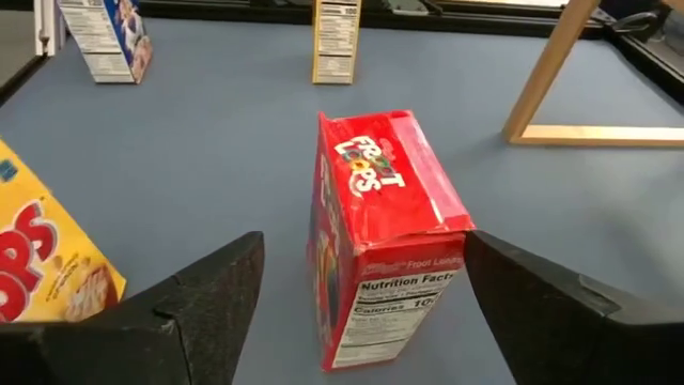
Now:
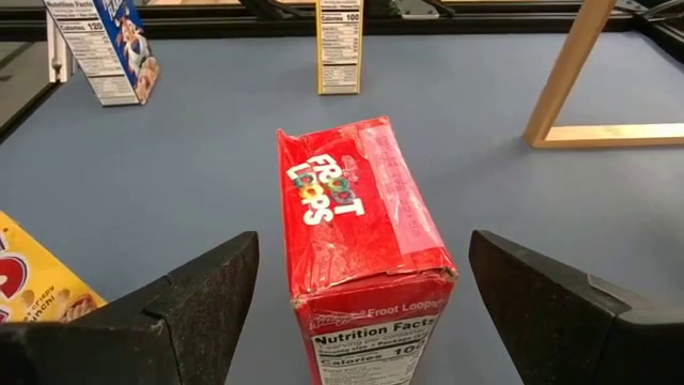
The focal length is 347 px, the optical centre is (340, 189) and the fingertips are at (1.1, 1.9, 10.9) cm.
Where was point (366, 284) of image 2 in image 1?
[410, 240]
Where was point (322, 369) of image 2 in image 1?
[350, 318]
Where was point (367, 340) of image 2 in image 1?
[399, 289]
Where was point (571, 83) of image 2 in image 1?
[548, 85]
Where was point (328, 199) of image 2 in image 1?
[374, 172]
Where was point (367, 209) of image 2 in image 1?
[406, 182]
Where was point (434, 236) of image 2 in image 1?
[460, 207]
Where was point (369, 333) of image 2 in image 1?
[403, 282]
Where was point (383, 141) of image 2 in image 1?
[411, 129]
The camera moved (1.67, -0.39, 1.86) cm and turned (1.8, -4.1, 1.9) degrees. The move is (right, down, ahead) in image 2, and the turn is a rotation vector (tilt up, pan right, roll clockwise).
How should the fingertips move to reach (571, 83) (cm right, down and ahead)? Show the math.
Match in image 1: (548, 85)
Lens distortion: small
Corrected for the turn = (548, 85) rotated by (-1.8, 4.1, -1.9) degrees = (578, 85)
Disparity in x = 578 − 571 = 7 px, too small to triangulate
Depth by eye ≈ 26.6 cm
Right of the camera ≈ 18.0 cm
Down from the camera ≈ -8.2 cm
From the fingertips = (right, down, depth) − fingertips = (18.0, -8.2, 26.6) − (1.1, 1.9, 10.9) = (16.9, -10.1, 15.7) cm
Would the fingertips close on that exact spot? no
